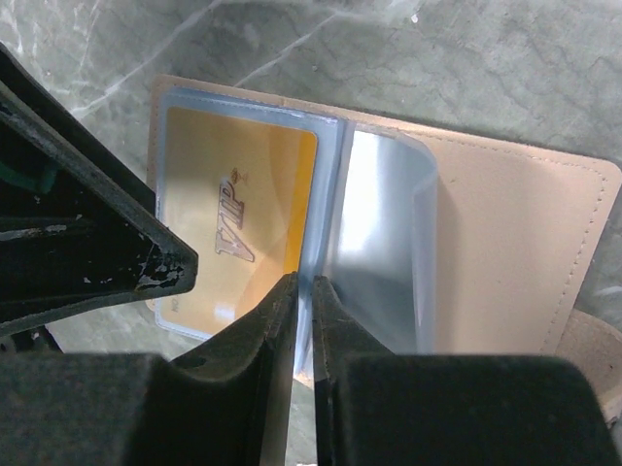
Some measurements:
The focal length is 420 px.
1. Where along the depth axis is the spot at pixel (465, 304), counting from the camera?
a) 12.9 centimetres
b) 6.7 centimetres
a) 12.9 centimetres
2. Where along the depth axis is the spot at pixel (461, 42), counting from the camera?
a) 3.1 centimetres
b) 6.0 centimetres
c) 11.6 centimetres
c) 11.6 centimetres
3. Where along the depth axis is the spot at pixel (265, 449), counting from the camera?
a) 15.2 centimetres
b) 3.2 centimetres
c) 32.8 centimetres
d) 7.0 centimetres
d) 7.0 centimetres
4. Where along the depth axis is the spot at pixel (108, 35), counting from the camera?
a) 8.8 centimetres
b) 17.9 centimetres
b) 17.9 centimetres
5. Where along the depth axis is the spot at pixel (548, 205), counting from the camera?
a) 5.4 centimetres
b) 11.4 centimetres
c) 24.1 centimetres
b) 11.4 centimetres
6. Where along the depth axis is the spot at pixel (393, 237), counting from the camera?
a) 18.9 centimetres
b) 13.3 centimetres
b) 13.3 centimetres
